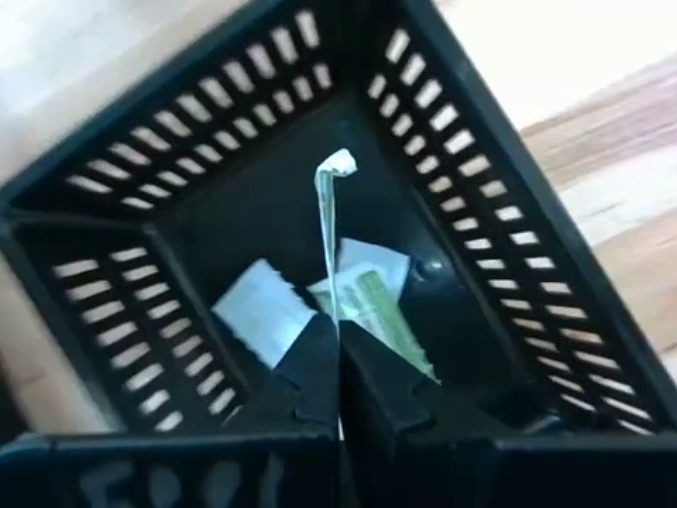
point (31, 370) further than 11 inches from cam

no

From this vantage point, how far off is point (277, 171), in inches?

5.9

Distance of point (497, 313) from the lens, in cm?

15.4

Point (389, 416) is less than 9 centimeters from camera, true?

yes

